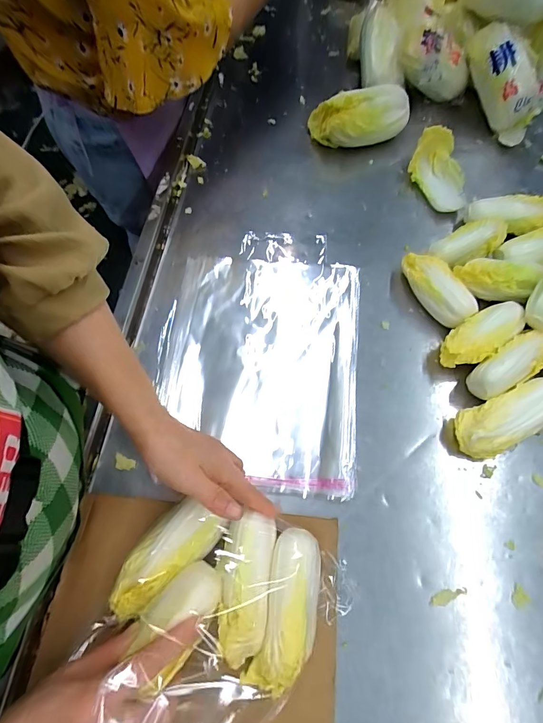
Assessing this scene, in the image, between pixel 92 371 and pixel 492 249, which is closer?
pixel 92 371

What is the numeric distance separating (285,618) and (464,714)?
0.184m

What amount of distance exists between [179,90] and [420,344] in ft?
1.500

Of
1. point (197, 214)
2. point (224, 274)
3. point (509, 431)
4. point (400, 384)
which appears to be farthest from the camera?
point (197, 214)

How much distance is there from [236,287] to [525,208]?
1.337 ft

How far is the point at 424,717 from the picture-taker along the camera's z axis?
0.326 metres

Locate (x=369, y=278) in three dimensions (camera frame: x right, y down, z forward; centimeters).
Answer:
(13.4, -11.4, 51.5)

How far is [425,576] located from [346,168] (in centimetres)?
60.2

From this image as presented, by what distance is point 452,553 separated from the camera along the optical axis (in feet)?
1.243

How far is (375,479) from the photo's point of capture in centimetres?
40.9

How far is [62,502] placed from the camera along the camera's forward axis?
0.315 m

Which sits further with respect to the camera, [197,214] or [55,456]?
[197,214]

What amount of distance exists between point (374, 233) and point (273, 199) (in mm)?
167

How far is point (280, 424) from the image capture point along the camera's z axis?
429 millimetres

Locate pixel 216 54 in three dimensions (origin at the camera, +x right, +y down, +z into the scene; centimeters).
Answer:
(-7.3, -40.9, 49.9)

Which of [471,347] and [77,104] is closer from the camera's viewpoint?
[471,347]

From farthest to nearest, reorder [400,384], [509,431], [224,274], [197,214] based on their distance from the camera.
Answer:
[197,214] > [224,274] > [400,384] > [509,431]

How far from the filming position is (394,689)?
1.101 feet

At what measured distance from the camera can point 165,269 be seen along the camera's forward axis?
1.744 ft

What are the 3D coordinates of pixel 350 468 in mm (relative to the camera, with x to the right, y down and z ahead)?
(85, 114, 402)

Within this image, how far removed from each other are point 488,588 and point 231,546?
10.10 inches

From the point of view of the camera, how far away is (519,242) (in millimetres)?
497

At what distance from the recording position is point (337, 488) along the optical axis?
0.397m
